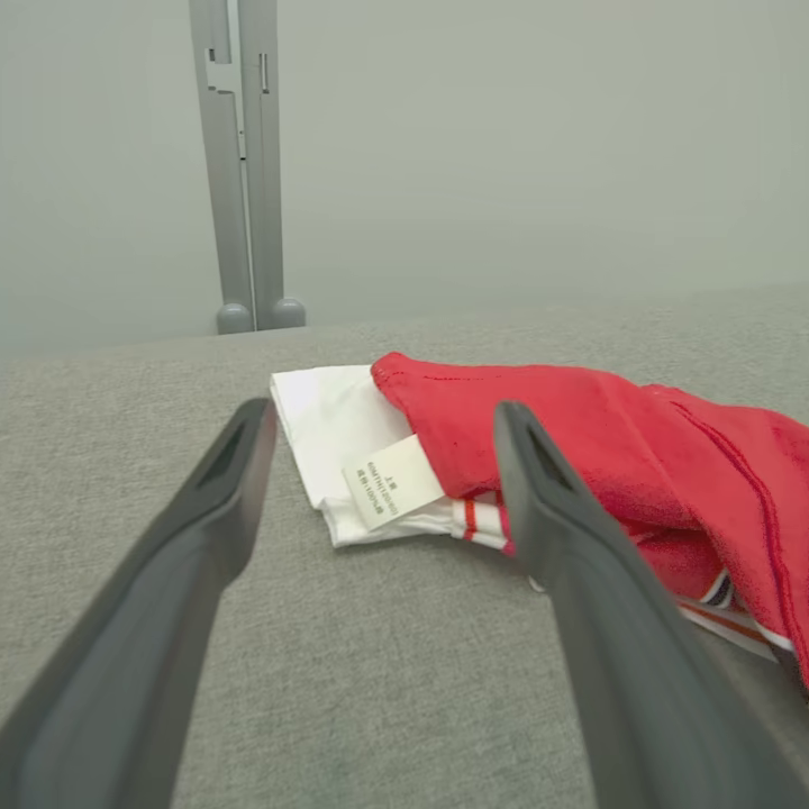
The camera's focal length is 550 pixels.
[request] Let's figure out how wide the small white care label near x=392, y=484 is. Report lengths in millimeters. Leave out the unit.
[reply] 31
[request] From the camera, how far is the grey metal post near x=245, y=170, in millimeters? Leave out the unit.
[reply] 573
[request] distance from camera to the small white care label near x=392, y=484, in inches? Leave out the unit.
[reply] 8.0
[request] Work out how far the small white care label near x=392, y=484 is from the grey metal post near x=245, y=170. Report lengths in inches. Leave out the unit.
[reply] 18.7
